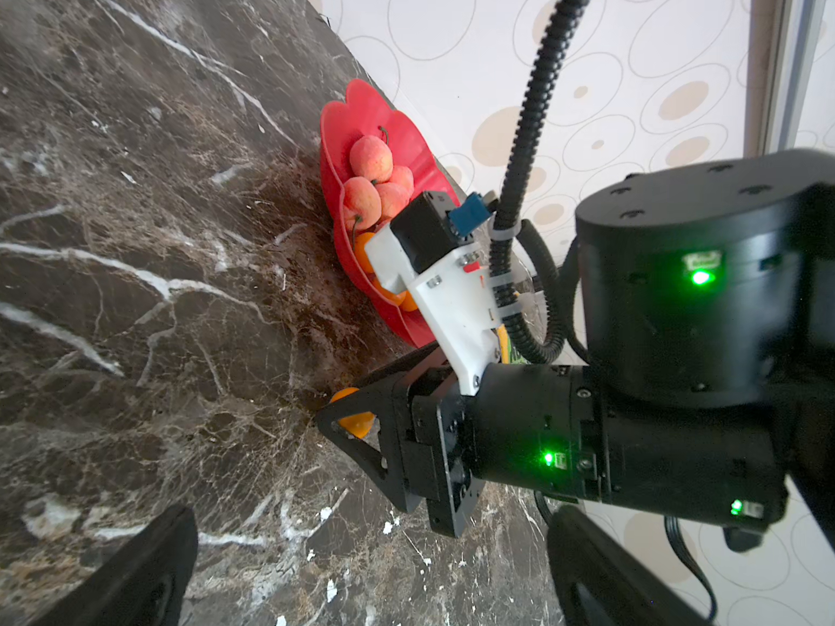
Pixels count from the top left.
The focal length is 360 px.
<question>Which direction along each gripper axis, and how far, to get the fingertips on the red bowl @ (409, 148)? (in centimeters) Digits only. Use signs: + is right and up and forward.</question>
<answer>+4.4, +6.3, +37.9</answer>
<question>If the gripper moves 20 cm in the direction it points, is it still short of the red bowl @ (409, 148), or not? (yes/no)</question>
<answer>Yes.</answer>
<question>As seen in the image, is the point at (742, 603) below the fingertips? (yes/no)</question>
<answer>Yes.</answer>
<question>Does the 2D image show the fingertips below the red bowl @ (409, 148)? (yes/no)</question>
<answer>Yes.</answer>
